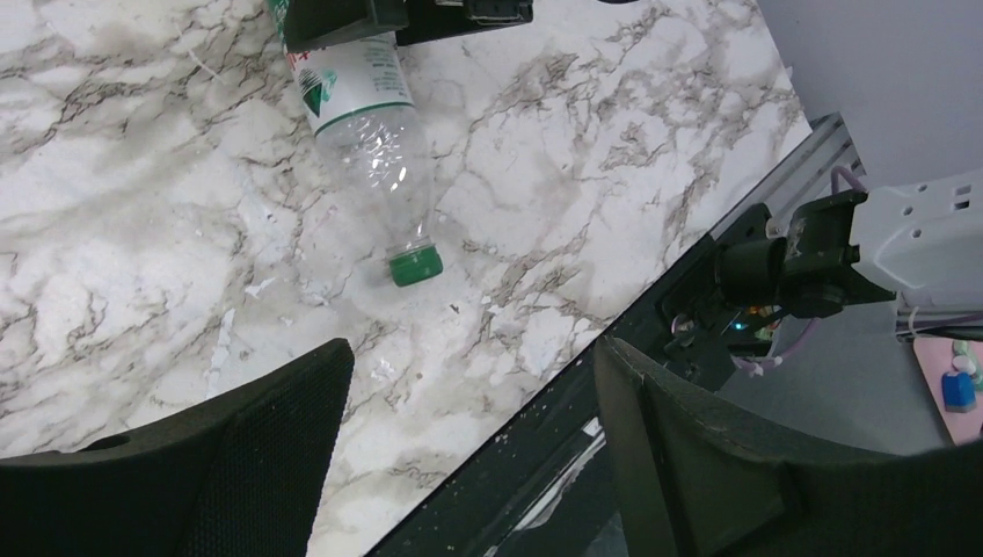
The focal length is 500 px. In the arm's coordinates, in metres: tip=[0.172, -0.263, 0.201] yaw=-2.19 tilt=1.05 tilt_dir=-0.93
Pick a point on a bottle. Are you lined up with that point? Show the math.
Bottle: at (363, 118)
Where the gripper would land, going straight down: (337, 341)
Gap right in the image ≈ -0.001 m
Gap up in the image ≈ 0.125 m
Image right, in the arm's axes = (cos(yaw), sin(yaw)) = (cos(-2.19), sin(-2.19)) = (-0.580, -0.814)
Image up, in the arm's axes = (-sin(yaw), cos(yaw)) = (0.814, -0.580)
Move = gap right · image right + gap up · image up = -0.001 · (-0.580, -0.814) + 0.125 · (0.814, -0.580) = (0.102, -0.072) m
Target = tip + move = (0.172, -0.263) + (0.102, -0.072) = (0.274, -0.335) m
Length of the move = √(0.102² + (-0.072)²) = 0.125 m
Lined up (within 0.02 m)? 0.125 ≥ 0.02, so no
